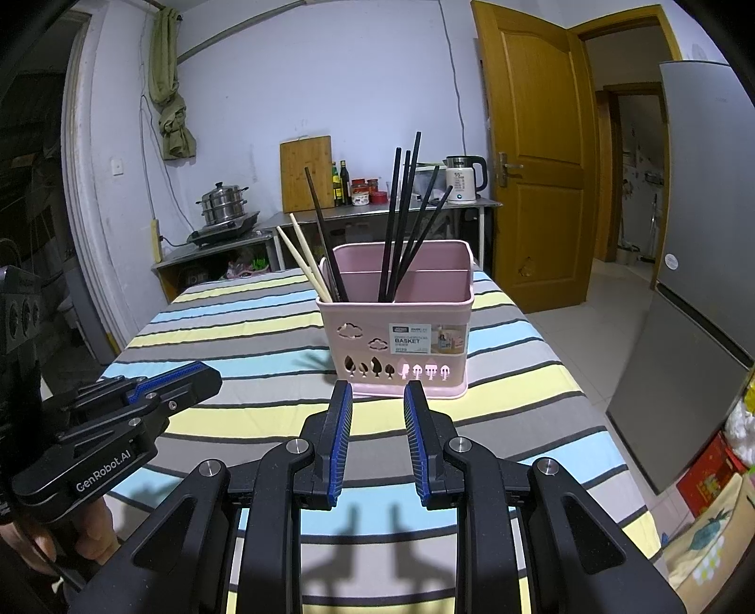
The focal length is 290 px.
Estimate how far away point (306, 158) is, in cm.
146.1
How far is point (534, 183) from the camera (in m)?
1.30
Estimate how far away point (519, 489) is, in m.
0.06
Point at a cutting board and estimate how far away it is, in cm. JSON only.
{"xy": [305, 152], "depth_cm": 144.7}
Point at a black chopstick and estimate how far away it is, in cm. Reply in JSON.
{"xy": [329, 252], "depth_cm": 29.0}
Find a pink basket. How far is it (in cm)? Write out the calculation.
Location: (383, 346)
Edges: (322, 319), (469, 319)
Apparent span = 469 - 322 = 147 px
Physical span ≈ 13.6 cm
Depth = focal length × physical span / apparent span = 290 × 13.6 / 147 = 26.8 cm
